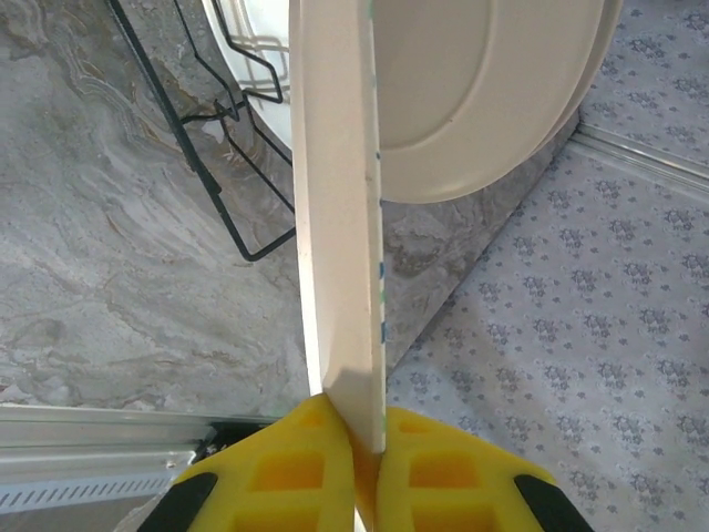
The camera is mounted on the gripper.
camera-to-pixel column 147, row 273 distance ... 0.386 meters.
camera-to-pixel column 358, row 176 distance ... 0.070 meters.
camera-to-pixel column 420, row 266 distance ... 0.700 meters.
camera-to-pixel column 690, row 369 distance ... 0.682 meters.
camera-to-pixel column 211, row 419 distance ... 0.555 meters.
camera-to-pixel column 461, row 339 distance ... 0.873 meters.
